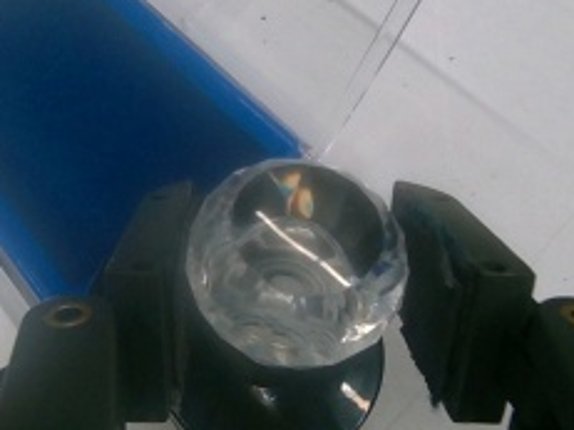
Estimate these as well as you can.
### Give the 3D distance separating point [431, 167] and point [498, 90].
approx. 4.8 cm

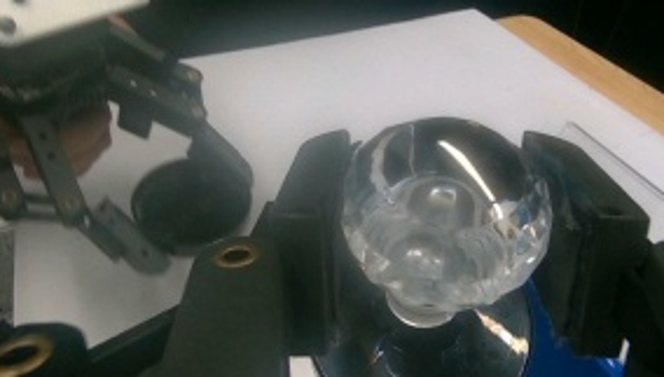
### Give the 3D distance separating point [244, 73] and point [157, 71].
approx. 21.9 cm

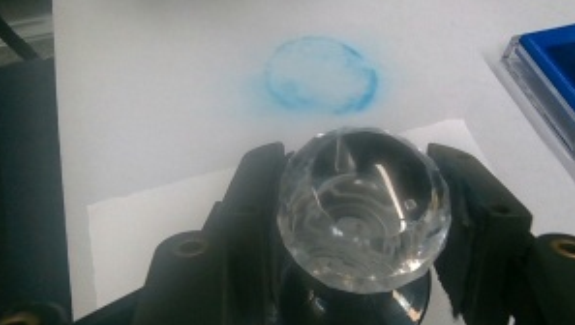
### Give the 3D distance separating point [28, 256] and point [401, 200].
approx. 15.1 cm

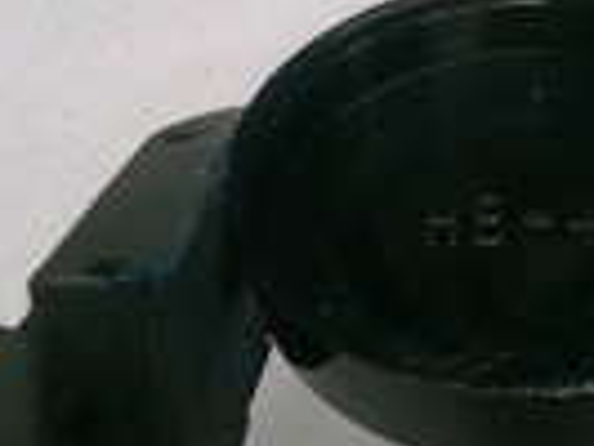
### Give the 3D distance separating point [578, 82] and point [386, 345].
approx. 4.0 cm

